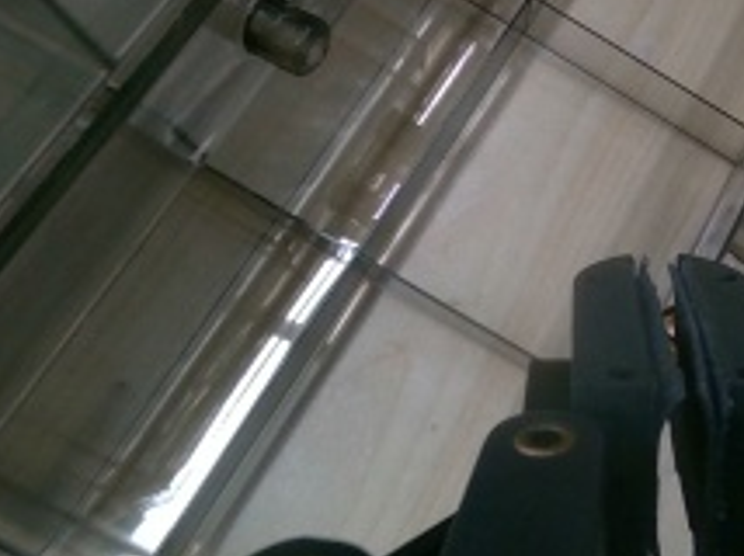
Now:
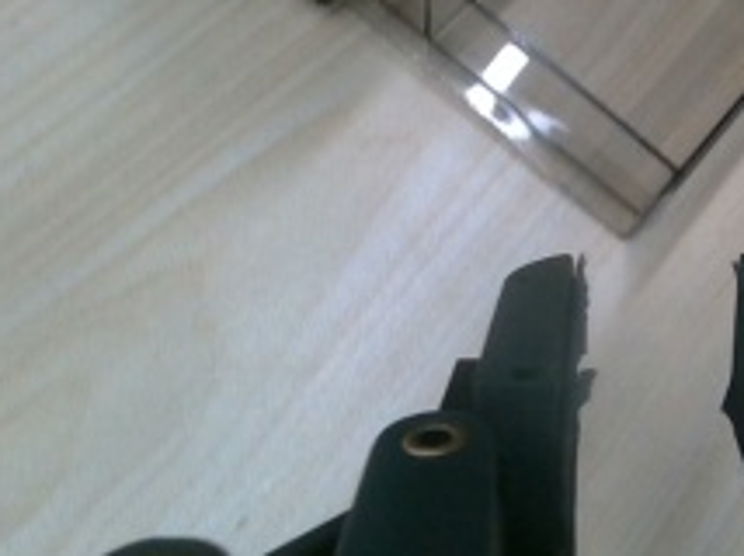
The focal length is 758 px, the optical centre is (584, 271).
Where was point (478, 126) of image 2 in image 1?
out of view
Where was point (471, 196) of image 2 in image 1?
out of view
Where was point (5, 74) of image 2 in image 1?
out of view
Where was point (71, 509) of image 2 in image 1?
out of view
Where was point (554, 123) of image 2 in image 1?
out of view
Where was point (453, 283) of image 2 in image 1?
out of view
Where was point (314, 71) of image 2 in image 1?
out of view
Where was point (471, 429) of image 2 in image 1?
on the gripper
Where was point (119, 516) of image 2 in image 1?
out of view
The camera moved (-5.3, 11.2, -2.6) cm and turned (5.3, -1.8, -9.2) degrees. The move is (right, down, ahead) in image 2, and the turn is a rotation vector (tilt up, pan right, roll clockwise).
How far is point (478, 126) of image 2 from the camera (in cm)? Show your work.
Same point in image 1: out of view, so can't triangulate
Depth: about 17.3 cm
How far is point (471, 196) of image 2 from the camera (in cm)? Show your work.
Same point in image 1: out of view, so can't triangulate
Depth: about 16.8 cm
